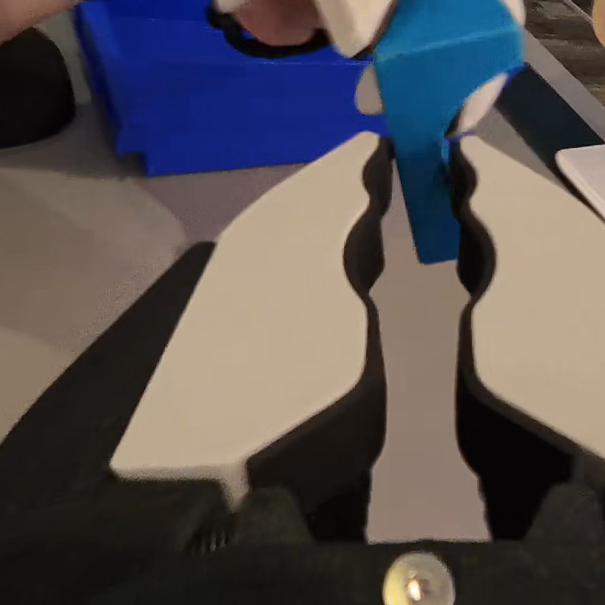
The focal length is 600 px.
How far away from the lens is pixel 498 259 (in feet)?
0.29

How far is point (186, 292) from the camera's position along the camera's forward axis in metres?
0.09

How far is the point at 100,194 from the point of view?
1.278ft

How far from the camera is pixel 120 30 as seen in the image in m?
0.48

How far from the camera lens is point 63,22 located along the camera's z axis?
1.579 feet

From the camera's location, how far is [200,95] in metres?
0.35

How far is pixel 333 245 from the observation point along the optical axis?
0.316 feet

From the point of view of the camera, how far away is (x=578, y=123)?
592 mm

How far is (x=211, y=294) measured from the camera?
0.301 ft

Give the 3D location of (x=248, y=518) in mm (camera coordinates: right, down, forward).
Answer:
(-4, 20, 67)
